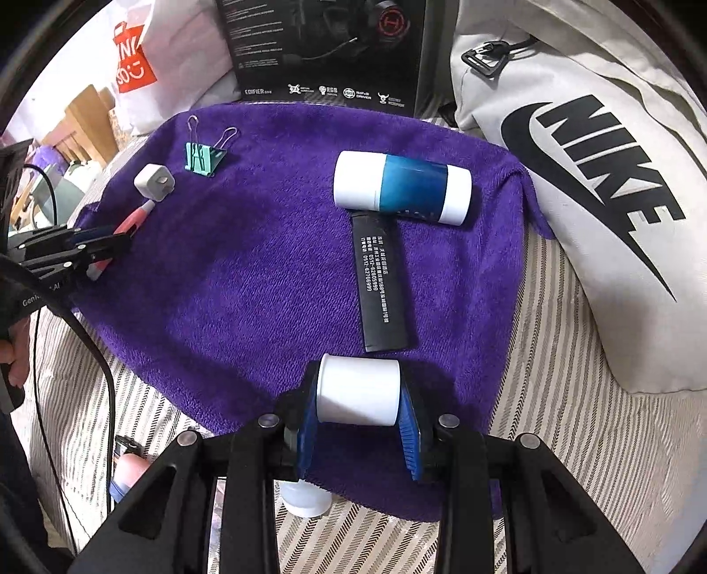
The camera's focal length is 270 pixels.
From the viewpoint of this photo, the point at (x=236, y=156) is 0.194 metres away.
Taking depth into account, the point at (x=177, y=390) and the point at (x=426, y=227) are 0.158 metres apart.
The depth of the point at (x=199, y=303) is 0.145 metres.
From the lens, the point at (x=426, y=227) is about 0.157 metres away.
